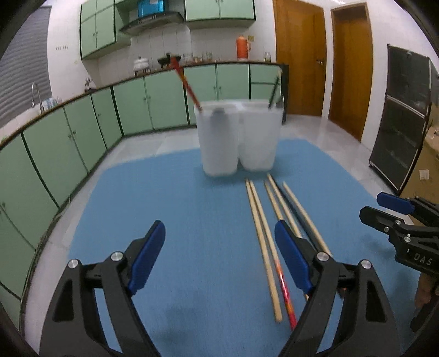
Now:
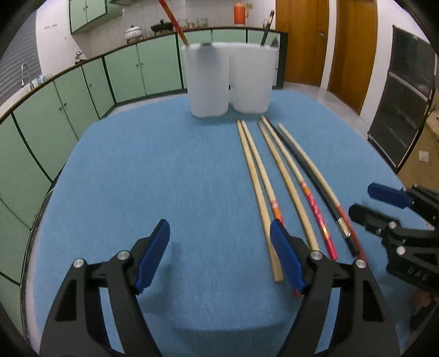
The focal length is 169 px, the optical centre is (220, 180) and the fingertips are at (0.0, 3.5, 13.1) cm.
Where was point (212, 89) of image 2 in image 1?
[223, 151]
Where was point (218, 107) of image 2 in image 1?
[228, 167]
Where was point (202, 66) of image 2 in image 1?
[214, 131]
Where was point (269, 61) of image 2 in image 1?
[275, 123]
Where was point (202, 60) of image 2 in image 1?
[214, 125]
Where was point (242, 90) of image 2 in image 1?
[250, 150]
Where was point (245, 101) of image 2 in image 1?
[252, 160]
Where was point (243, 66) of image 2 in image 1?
[251, 128]
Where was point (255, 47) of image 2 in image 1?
[263, 112]
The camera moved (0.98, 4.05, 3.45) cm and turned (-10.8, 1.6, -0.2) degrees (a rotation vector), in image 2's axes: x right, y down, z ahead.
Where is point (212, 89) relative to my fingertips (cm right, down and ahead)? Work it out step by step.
Same point in image 1: (223, 151)
Lens distortion: too large to triangulate
Estimated depth ≈ 23.5 cm
Right of the camera ≈ -1.3 cm
Down from the camera ≈ -14.0 cm
Offset = (right, down, depth) - fingertips = (-1.3, -14.0, 23.5) - (0.0, 3.5, 13.1) = (-1.3, -17.5, 10.4) cm
Is that point where the fingertips would close? no
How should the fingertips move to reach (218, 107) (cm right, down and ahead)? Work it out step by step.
Same point in image 1: (228, 167)
Lens distortion: too large to triangulate
Estimated depth ≈ 26.3 cm
Right of the camera ≈ -0.3 cm
Down from the camera ≈ -12.2 cm
Offset = (right, down, depth) - fingertips = (-0.3, -12.2, 26.3) - (0.0, 3.5, 13.1) = (-0.3, -15.7, 13.2) cm
Is that point where the fingertips would close? no
